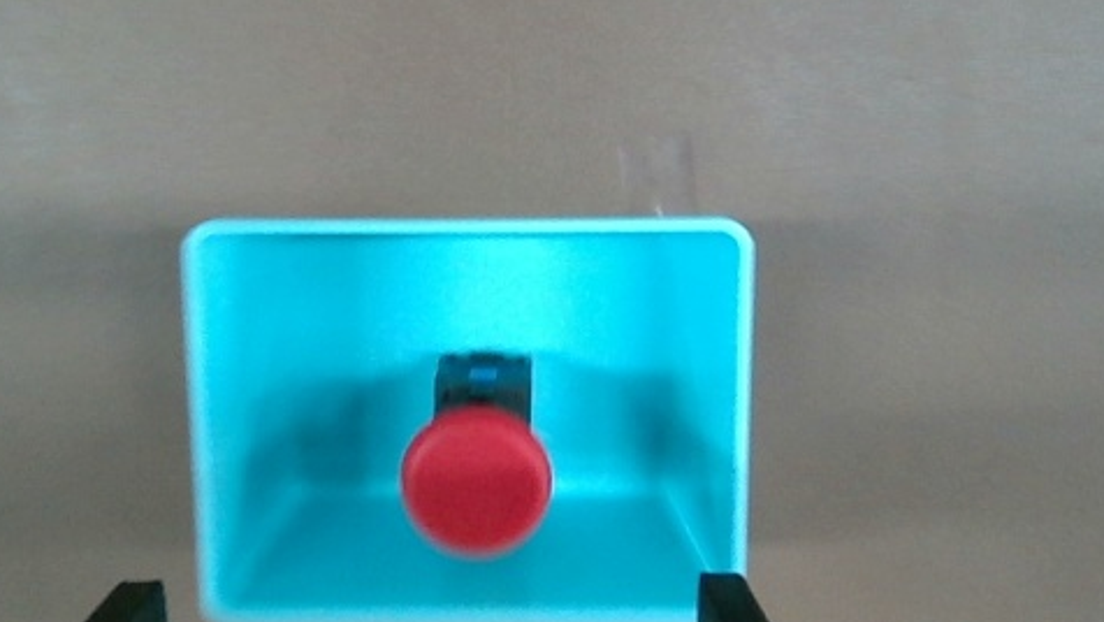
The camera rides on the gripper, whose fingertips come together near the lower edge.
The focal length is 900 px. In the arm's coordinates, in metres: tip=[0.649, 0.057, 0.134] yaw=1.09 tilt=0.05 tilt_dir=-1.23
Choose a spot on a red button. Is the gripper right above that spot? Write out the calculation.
Red button: at (474, 474)
Spot straight below the gripper: (458, 488)
Offset right in the image ~ 0.004 m
Offset up in the image ~ 0.003 m
Image right, in the arm's axes = (cos(yaw), sin(yaw)) = (cos(1.09), sin(1.09)) = (0.462, 0.887)
Image up, in the arm's axes = (-sin(yaw), cos(yaw)) = (-0.887, 0.462)
Move = offset right * image right + offset up * image up = 0.004 * (0.462, 0.887) + 0.003 * (-0.887, 0.462) = (-0.001, 0.005) m
Target = tip + move = (0.649, 0.057) + (-0.001, 0.005) = (0.648, 0.062) m
Distance to move = sqrt((-0.001)**2 + 0.005**2) = 0.005 m
Lined up (within 0.02 m)? 0.005 < 0.02, so yes
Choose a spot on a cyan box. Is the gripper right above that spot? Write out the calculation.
Cyan box: at (325, 323)
Spot straight below the gripper: (458, 488)
Offset right in the image ~ -0.049 m
Offset up in the image ~ 0.025 m
Image right, in the arm's axes = (cos(yaw), sin(yaw)) = (cos(1.09), sin(1.09)) = (0.462, 0.887)
Image up, in the arm's axes = (-sin(yaw), cos(yaw)) = (-0.887, 0.462)
Move = offset right * image right + offset up * image up = -0.049 * (0.462, 0.887) + 0.025 * (-0.887, 0.462) = (-0.045, -0.032) m
Target = tip + move = (0.649, 0.057) + (-0.045, -0.032) = (0.604, 0.025) m
Distance to move = sqrt((-0.045)**2 + (-0.032)**2) = 0.055 m
Lined up (within 0.02 m)? 0.055 >= 0.02, so no
